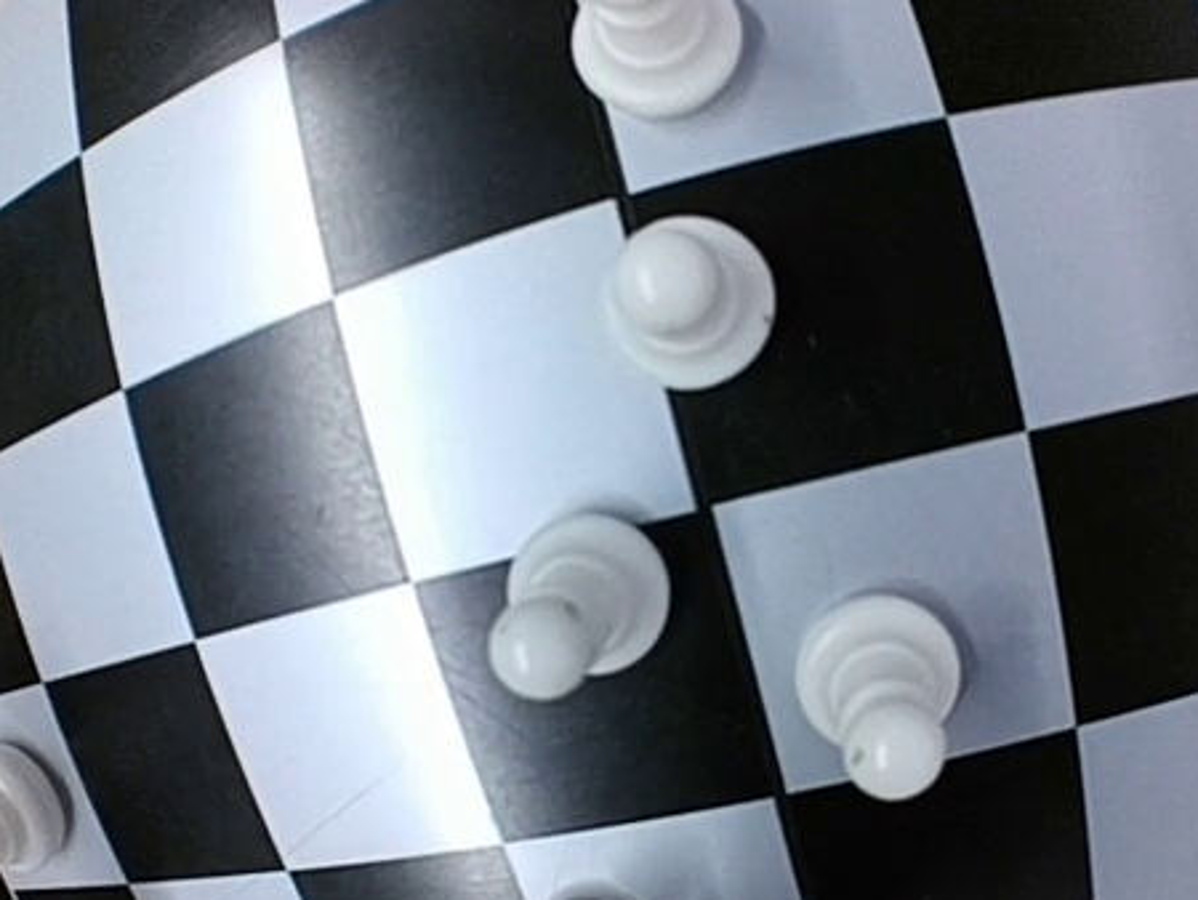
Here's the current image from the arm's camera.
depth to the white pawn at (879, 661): 8 centimetres
